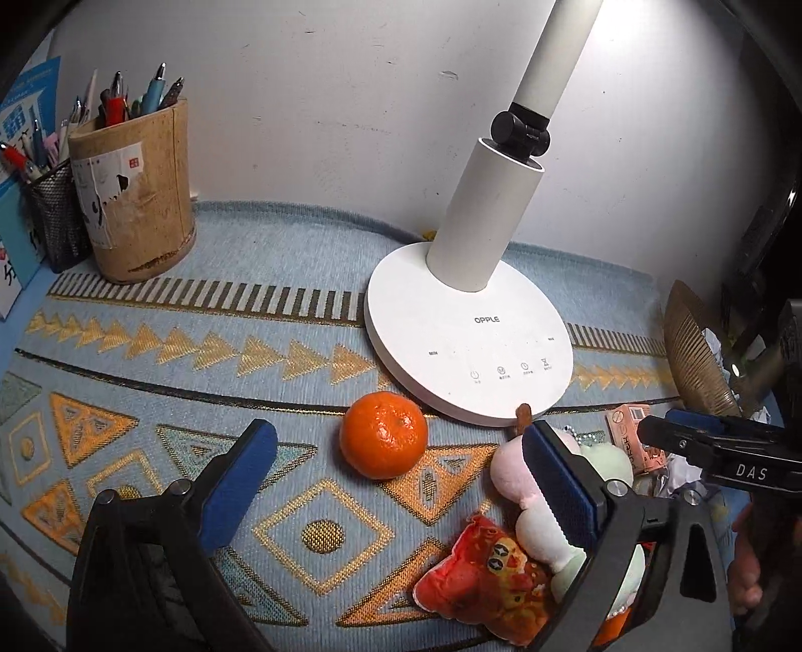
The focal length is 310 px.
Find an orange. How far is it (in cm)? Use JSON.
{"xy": [384, 434], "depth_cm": 12.0}
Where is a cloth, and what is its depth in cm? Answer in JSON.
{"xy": [151, 381], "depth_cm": 13.1}
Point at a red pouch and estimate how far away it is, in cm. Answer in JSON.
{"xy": [481, 577], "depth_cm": 9.5}
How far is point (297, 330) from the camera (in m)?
0.180
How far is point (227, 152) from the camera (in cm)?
19.0
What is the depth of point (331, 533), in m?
0.115
